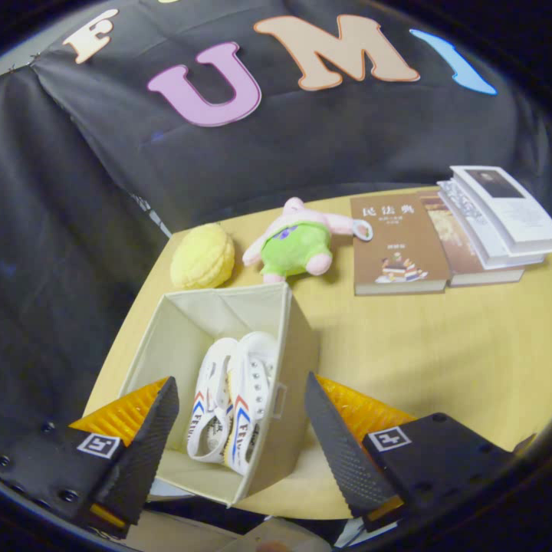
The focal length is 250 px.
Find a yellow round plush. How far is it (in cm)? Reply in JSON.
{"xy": [202, 257], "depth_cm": 53.0}
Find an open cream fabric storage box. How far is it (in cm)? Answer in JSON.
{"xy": [176, 336], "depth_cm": 36.8}
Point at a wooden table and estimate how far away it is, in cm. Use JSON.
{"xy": [435, 360], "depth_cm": 27.7}
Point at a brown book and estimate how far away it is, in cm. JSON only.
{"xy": [398, 246], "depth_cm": 39.8}
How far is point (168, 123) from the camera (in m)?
0.611
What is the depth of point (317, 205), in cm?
64.9
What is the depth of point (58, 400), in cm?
52.8
